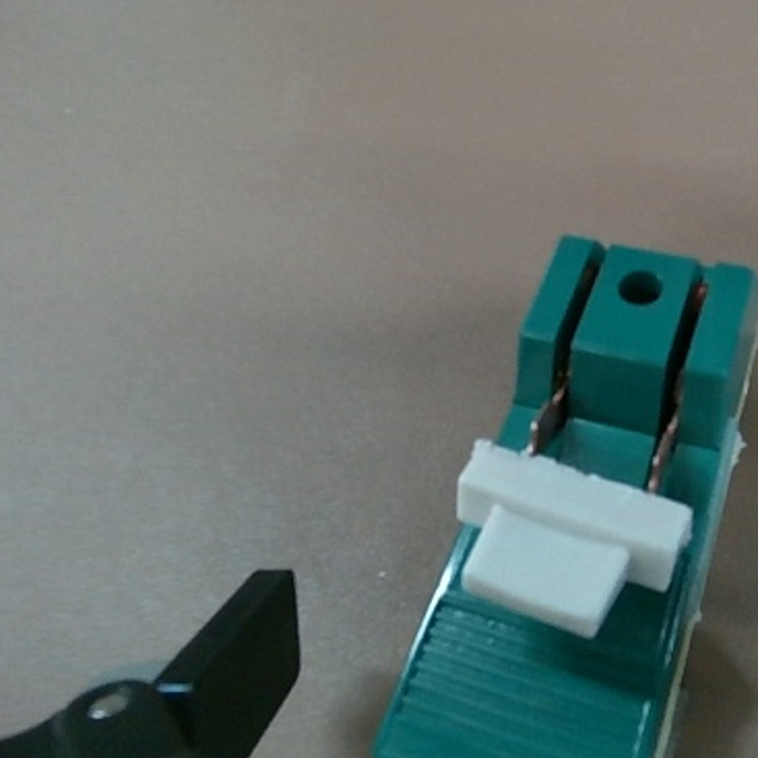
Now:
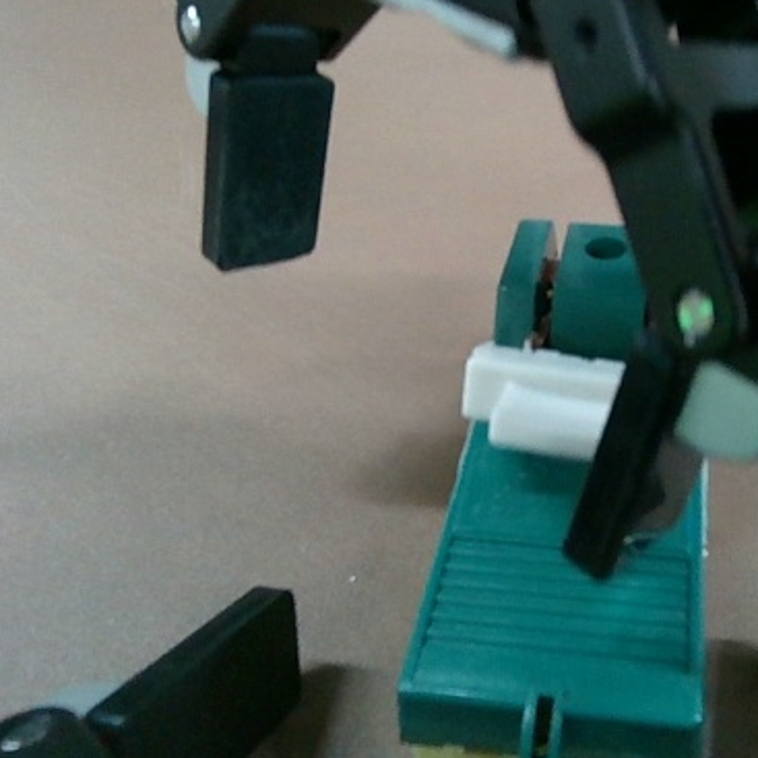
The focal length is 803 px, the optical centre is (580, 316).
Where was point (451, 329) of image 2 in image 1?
[519, 292]
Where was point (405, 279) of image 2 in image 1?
[485, 225]
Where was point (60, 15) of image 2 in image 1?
out of view
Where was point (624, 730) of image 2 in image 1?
out of view
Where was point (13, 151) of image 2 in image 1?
[146, 48]
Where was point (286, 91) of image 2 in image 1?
moved
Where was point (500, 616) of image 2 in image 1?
[469, 697]
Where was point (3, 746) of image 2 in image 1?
on the gripper
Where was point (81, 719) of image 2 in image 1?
on the gripper
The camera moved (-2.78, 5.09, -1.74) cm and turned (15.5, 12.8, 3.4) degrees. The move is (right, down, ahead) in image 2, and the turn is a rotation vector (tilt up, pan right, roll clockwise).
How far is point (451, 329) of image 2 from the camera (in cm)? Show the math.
Same point in image 1: (519, 292)
Lens distortion: small
Without the rotation = (519, 292) rotated by (-15.5, -12.8, -3.4) degrees = (332, 527)
Shift in y = 527 - 329 = 198 px
Pixels from centre = 527 - 316 = 211 px
Depth = (focal length · move down - pixels from centre · move ahead) / shift = (803 · 5.09 - 211 · (-1.74)) / 198 = (4087.27 - (-367.14)) / 198 = 4454.41 / 198 = 22.5 cm
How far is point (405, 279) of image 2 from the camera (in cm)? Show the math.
Same point in image 1: (485, 225)
Lens distortion: small
Without the rotation = (485, 225) rotated by (-15.5, -12.8, -3.4) degrees = (294, 457)
Shift in y = 457 - 279 = 178 px
Pixels from centre = 457 - 316 = 141 px
Depth = (focal length · move down - pixels from centre · move ahead) / shift = (803 · 5.09 - 141 · (-1.74)) / 178 = (4087.27 - (-245.34)) / 178 = 4332.61 / 178 = 24.3 cm
